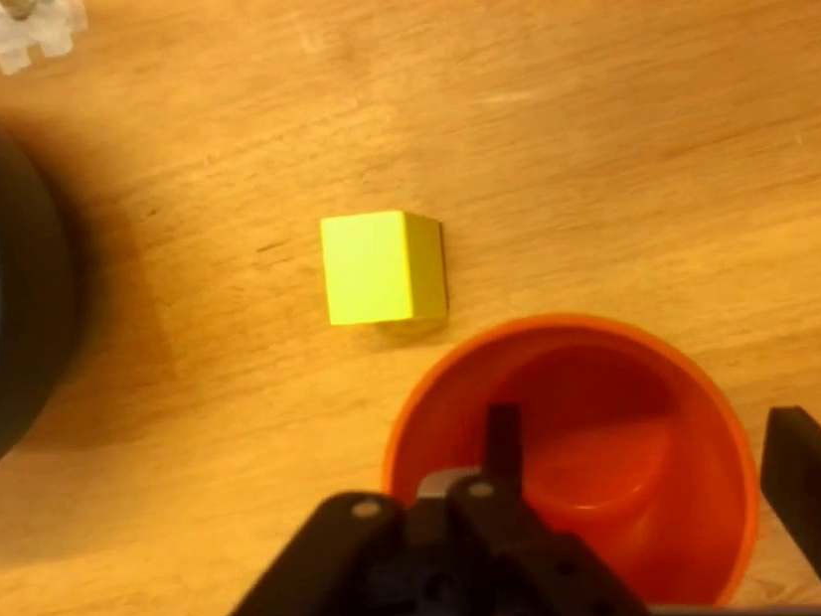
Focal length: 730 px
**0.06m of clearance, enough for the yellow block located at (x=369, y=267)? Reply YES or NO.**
YES.

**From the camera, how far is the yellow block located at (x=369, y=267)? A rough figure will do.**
0.23m.

